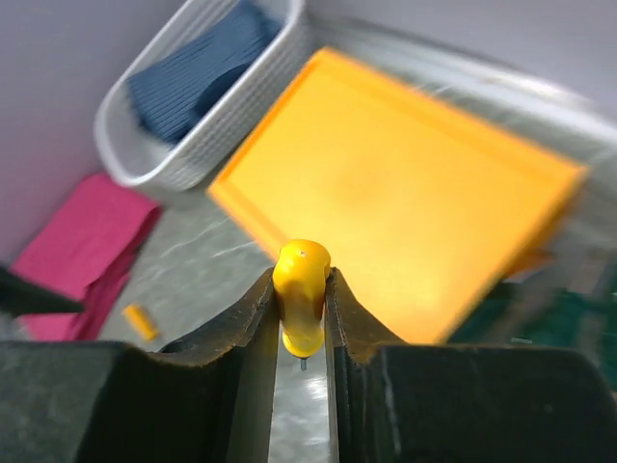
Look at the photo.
[request] Tell which is farther away: the spot at [414, 234] or the spot at [564, 18].
Options: the spot at [564, 18] | the spot at [414, 234]
[reply] the spot at [564, 18]
[request] Not the pixel distance, the real one: how far is the spot at [414, 234] from the spot at [466, 225]?
[reply] 32 mm.
[request] What's the additional depth of the spot at [348, 191] compared with the spot at [338, 313]?
Options: 178 mm | 86 mm
[reply] 178 mm
[request] Nearer to camera: the spot at [48, 327], or the spot at [466, 225]?
Options: the spot at [466, 225] | the spot at [48, 327]
[reply] the spot at [466, 225]
[request] How far away from the viewer does the spot at [115, 301] sit?
Options: 1848 mm | 320 mm | 1030 mm | 574 mm
[reply] 574 mm
